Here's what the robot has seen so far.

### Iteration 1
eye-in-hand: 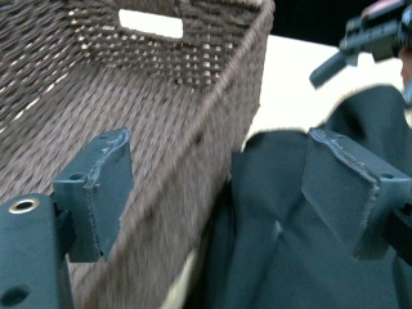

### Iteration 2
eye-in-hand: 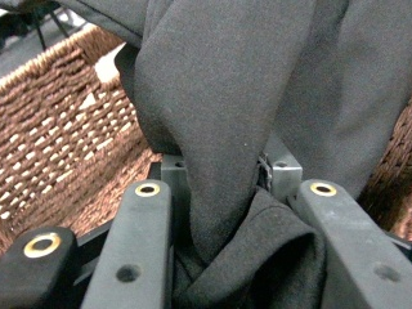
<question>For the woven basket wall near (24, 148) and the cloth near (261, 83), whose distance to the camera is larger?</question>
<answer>the woven basket wall</answer>
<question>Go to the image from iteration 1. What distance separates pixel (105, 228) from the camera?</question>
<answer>~8 centimetres</answer>
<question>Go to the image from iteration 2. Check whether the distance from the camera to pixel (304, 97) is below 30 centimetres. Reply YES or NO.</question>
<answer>YES</answer>
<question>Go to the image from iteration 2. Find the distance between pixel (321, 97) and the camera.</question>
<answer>~15 centimetres</answer>
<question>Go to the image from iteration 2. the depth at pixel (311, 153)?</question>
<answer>~15 centimetres</answer>
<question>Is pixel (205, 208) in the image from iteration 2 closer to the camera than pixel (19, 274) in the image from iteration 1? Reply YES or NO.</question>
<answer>NO</answer>
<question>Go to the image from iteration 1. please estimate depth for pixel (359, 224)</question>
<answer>~8 centimetres</answer>
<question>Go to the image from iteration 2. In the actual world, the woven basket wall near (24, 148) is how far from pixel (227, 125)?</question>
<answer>~22 centimetres</answer>
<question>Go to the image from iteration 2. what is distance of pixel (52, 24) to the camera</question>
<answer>~189 centimetres</answer>
